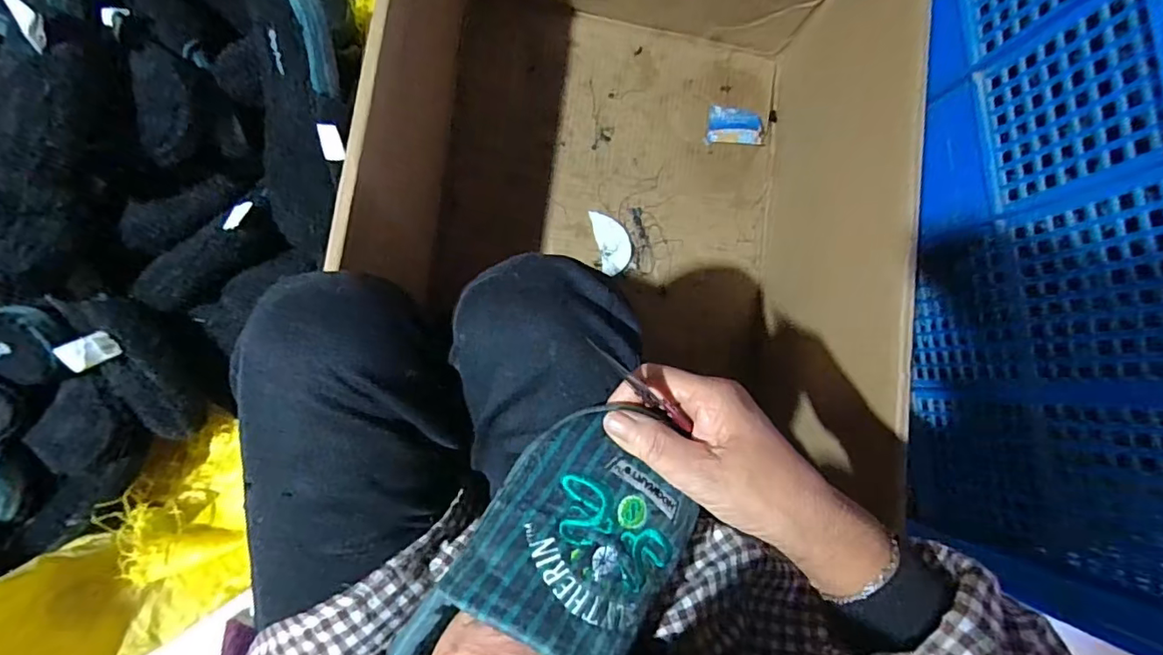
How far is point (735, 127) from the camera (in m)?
0.762
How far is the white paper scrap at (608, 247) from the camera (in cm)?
74.2
